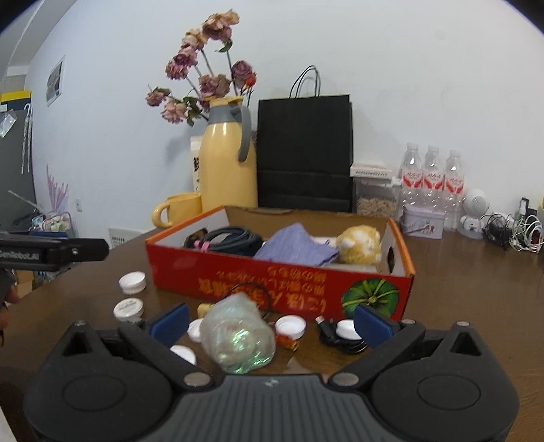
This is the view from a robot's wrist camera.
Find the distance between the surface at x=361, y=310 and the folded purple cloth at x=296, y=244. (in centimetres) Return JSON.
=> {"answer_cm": 20.6}
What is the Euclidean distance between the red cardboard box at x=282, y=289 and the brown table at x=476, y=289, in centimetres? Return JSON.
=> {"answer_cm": 31.8}
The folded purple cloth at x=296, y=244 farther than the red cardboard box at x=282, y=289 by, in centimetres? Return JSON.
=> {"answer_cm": 6.1}
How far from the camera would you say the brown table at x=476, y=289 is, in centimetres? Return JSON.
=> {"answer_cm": 30.3}
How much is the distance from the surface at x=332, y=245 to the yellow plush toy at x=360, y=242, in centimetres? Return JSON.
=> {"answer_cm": 4.8}
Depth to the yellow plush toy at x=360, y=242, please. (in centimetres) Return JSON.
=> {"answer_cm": 29.4}
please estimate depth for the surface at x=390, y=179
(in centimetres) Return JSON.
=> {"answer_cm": 50.7}
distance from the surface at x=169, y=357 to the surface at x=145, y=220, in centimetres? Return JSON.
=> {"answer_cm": 115.1}
